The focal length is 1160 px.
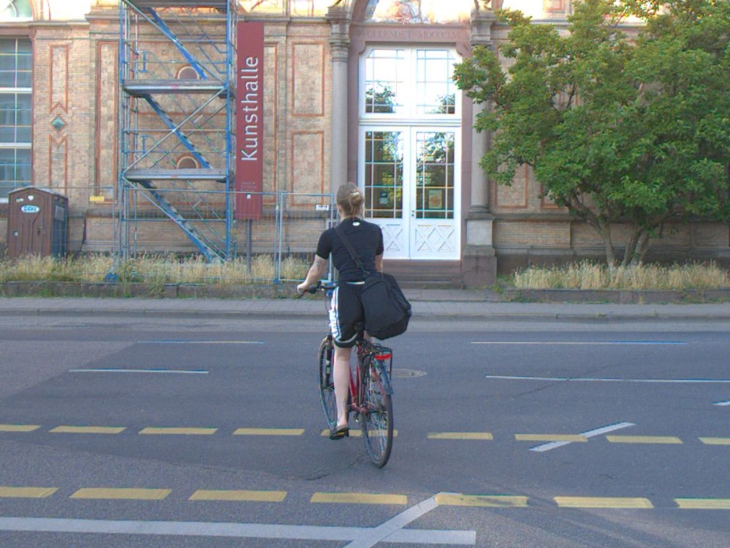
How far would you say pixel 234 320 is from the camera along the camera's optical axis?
21.8 meters

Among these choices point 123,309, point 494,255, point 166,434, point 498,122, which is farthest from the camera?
point 494,255

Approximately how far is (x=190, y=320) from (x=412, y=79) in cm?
1100

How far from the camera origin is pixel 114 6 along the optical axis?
97.6 feet

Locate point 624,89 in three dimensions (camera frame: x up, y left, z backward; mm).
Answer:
(3847, -5696, -25204)

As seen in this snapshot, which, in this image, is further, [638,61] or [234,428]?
[638,61]

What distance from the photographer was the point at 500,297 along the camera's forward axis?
1003 inches

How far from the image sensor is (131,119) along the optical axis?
29.7 m

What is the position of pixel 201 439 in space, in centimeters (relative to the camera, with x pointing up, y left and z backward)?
(-115, 119, -862)

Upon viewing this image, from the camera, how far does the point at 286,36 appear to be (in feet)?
96.9

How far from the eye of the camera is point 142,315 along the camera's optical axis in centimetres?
2278

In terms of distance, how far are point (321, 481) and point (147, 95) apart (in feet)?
74.4

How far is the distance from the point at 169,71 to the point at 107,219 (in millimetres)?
3869

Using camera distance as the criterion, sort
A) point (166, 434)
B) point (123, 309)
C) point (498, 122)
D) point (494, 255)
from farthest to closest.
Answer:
point (494, 255) → point (498, 122) → point (123, 309) → point (166, 434)

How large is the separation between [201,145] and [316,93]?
3.16 metres

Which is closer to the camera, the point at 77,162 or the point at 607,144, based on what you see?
the point at 607,144

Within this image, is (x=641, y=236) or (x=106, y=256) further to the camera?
(x=106, y=256)

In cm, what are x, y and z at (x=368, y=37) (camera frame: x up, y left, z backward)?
(572, -11, -2948)

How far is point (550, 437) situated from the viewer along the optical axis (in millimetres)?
8682

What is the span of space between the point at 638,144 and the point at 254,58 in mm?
8739

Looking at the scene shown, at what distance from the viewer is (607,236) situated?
26.8 m

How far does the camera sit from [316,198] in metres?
29.7

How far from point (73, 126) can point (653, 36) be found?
1515 cm
